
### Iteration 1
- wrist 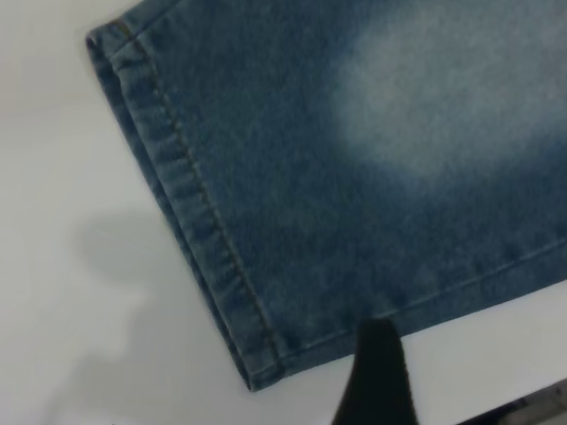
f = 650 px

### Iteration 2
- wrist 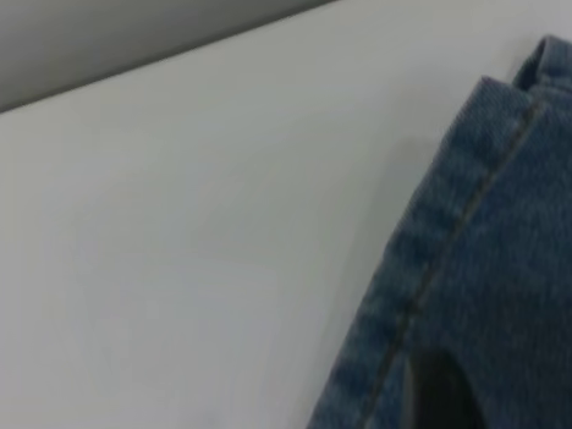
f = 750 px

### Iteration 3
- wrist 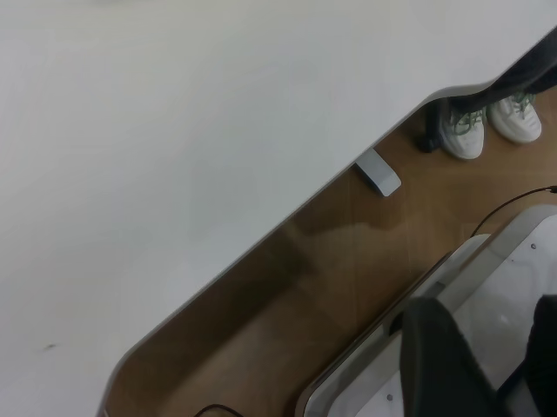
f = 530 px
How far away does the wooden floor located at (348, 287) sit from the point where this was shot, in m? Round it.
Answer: 1.17
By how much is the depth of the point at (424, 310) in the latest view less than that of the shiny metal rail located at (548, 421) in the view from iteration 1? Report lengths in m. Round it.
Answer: 0.17
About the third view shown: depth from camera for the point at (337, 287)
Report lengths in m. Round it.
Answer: 1.16
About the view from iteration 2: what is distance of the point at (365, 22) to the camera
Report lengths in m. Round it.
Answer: 0.21
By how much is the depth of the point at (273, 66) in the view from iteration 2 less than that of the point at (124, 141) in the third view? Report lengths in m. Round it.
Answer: 0.16
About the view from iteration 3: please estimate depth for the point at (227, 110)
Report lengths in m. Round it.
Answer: 0.39
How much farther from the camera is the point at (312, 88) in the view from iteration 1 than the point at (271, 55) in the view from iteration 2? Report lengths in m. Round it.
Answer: 0.05
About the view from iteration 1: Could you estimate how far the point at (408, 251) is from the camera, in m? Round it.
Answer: 0.27
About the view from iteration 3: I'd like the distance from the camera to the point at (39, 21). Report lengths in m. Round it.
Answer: 0.39
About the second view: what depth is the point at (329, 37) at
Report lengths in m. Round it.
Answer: 0.21
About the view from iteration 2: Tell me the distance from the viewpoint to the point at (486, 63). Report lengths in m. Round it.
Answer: 0.19
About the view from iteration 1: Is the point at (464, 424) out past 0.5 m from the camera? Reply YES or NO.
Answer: NO
